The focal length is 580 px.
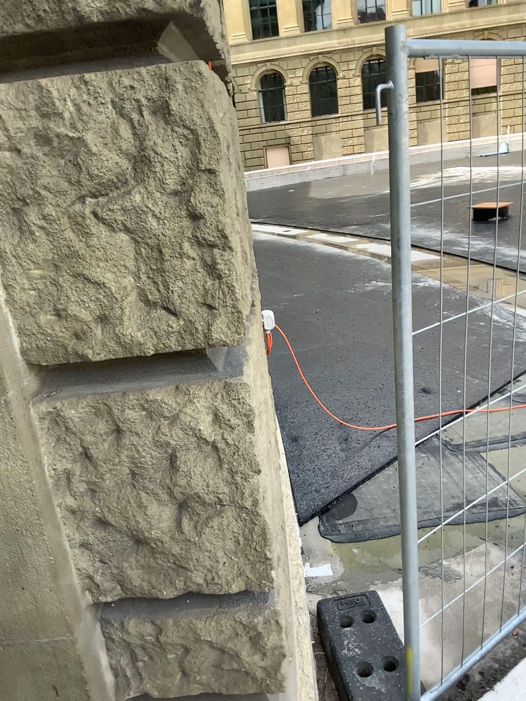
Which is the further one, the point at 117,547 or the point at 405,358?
the point at 405,358

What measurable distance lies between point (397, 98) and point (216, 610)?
1.05m

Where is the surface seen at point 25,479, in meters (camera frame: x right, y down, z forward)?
(-0.42, 0.23, 1.02)

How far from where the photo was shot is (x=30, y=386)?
102 centimetres

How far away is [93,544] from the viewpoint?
44.6 inches

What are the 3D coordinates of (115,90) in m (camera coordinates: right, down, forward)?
(-0.22, -0.38, 0.87)

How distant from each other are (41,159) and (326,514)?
2487 millimetres

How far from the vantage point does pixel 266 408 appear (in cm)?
129

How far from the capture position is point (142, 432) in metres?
1.05

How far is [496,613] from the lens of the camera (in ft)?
7.50

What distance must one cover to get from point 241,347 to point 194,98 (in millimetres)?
446

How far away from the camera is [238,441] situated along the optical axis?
1049 millimetres

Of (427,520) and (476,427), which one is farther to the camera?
(476,427)

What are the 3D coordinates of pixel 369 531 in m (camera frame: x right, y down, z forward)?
(0.51, 0.88, 2.81)

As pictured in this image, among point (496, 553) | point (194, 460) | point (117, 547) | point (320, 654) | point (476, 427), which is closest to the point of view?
point (194, 460)

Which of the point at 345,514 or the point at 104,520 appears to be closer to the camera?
the point at 104,520

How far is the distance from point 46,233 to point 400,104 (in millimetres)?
662

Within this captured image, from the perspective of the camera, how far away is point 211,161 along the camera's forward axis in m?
0.89

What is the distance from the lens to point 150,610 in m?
1.20

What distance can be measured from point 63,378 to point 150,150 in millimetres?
445

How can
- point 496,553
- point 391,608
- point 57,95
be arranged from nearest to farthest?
point 57,95 < point 391,608 < point 496,553

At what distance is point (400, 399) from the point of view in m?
1.37

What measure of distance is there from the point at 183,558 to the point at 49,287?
1.89 feet
